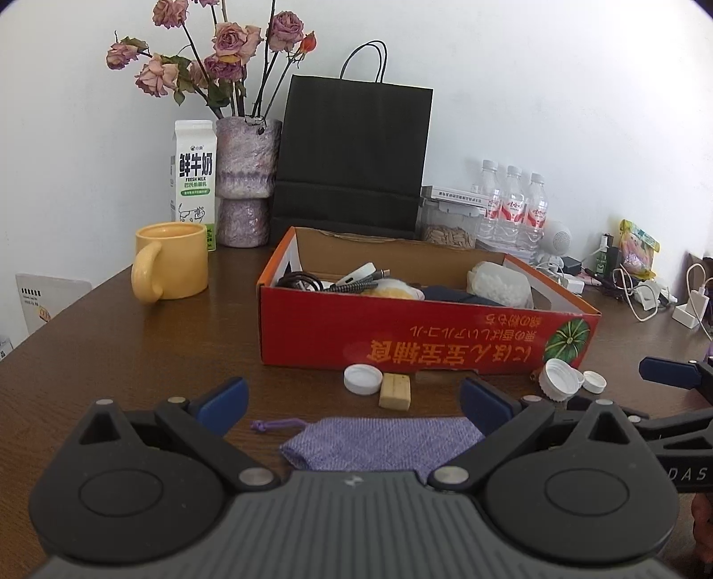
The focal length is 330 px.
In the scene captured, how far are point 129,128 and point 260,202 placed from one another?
1.374ft

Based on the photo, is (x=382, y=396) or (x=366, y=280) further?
(x=366, y=280)

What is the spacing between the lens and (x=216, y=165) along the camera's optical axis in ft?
1.711

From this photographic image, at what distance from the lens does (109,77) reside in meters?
0.510

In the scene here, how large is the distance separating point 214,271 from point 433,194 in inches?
14.03

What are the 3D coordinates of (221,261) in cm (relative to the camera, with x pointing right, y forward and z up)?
(-21.4, 50.5, 5.8)

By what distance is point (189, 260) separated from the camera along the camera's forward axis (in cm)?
35.4

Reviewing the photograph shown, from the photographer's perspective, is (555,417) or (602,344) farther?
(602,344)

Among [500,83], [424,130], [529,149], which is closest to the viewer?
[424,130]

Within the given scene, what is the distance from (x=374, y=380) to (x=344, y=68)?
60.1 cm

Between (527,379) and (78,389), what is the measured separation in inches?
15.63

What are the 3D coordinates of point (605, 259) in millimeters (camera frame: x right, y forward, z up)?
(656, 686, 98)

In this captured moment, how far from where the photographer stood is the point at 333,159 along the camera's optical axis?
0.539 metres

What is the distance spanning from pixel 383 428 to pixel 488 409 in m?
0.095

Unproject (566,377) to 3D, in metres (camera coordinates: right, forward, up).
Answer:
(0.196, 0.256, -0.074)

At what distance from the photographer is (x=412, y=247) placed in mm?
466

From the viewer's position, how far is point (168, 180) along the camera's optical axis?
0.627m

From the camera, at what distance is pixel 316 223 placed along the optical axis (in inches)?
22.69

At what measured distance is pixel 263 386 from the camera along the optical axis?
0.242m

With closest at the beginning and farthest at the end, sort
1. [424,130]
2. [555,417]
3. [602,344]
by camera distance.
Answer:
[555,417] → [602,344] → [424,130]

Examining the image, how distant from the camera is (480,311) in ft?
0.837

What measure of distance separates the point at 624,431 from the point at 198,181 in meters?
0.587
